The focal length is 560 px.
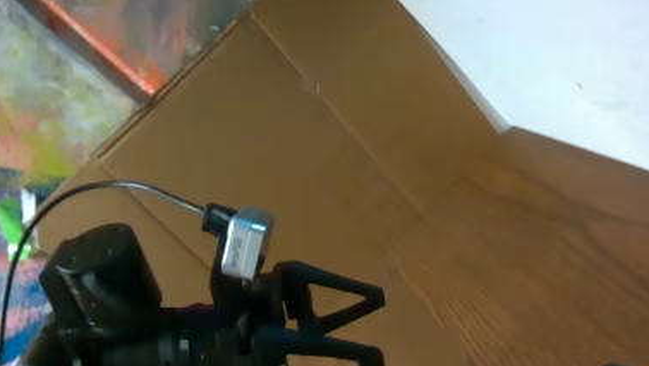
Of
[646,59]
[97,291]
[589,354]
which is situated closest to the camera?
[97,291]

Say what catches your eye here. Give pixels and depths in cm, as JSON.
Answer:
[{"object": "cardboard panel", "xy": [301, 91], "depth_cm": 104.6}]

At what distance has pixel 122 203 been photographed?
1037 mm

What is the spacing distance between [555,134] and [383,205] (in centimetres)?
33.4

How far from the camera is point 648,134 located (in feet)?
2.358

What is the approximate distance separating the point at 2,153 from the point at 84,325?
760 millimetres

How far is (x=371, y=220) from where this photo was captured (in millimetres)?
1149

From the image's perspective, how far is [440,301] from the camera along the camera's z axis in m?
0.945

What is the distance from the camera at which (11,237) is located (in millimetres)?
1028

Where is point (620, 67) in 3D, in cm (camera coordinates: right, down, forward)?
(31.2, -12.1, 63.3)

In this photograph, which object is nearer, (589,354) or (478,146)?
(589,354)

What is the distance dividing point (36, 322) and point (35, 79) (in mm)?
496

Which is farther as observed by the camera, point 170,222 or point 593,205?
point 170,222

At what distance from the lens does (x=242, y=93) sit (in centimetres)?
102.5

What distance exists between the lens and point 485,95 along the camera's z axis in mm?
1121

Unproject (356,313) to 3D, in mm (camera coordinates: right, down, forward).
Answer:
(24, 106, 451)

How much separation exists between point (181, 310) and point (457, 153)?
84.4cm

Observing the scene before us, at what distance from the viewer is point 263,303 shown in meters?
0.392
